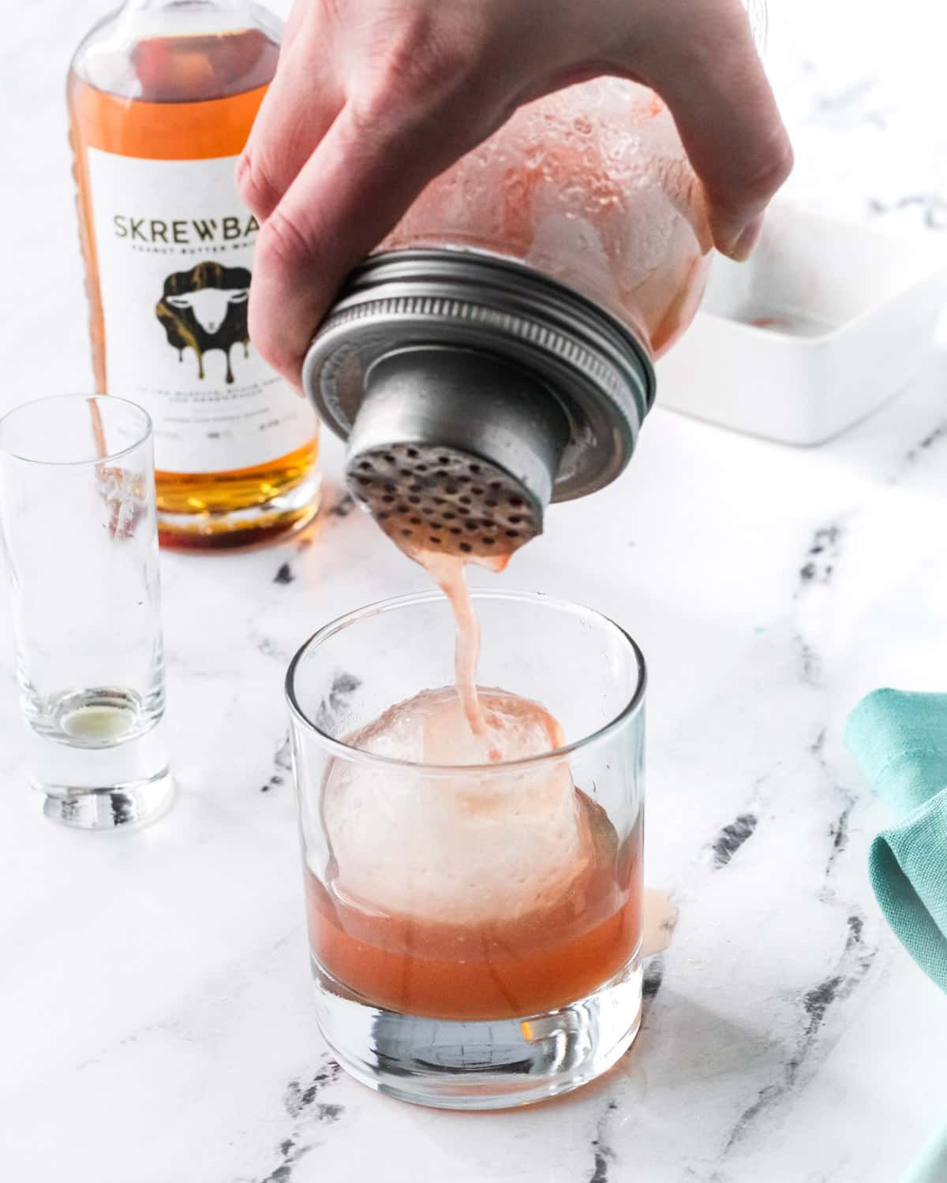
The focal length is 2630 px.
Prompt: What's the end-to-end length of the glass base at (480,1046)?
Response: Approx. 7.4 centimetres

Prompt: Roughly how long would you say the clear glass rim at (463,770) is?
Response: Approx. 8.4 centimetres

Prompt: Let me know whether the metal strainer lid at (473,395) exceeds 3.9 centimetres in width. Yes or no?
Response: Yes

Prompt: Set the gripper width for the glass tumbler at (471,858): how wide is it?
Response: Approx. 8.1 centimetres

